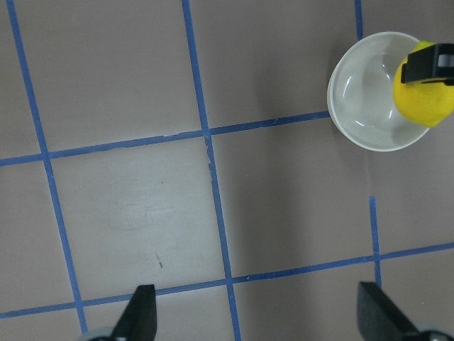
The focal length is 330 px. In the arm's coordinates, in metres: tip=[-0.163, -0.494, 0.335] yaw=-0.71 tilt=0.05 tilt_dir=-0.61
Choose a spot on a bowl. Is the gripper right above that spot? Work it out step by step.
Bowl: at (364, 113)
Going straight down, the gripper lands at: (227, 185)
Offset right in the image ≈ 0.209 m
Offset up in the image ≈ 0.104 m
Image right, in the arm's axes = (cos(yaw), sin(yaw)) = (cos(-0.71), sin(-0.71)) = (0.758, -0.652)
Image up, in the arm's axes = (-sin(yaw), cos(yaw)) = (0.652, 0.758)
Move = offset right × image right + offset up × image up = 0.209 × (0.758, -0.652) + 0.104 × (0.652, 0.758) = (0.226, -0.057) m
New position = tip + move = (-0.163, -0.494) + (0.226, -0.057) = (0.063, -0.551) m
Length of the move = √(0.226² + (-0.057)²) = 0.233 m
Lined up (within 0.02 m)? 0.233 ≥ 0.02, so no
